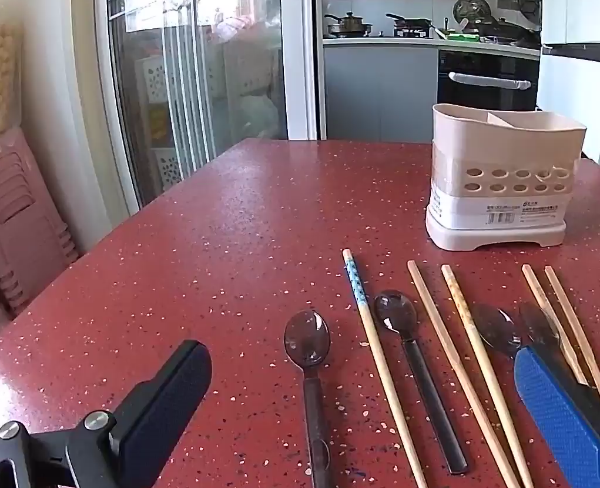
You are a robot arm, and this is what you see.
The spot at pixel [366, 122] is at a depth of 205cm.
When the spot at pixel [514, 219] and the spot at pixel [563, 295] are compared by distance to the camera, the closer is the spot at pixel [563, 295].
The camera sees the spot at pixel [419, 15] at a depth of 198cm.
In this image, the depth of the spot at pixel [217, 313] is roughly 29cm.
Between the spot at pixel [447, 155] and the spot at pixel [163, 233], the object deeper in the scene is the spot at pixel [163, 233].
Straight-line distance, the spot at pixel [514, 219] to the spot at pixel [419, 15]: 232cm.
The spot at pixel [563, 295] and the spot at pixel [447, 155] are 16cm apart.
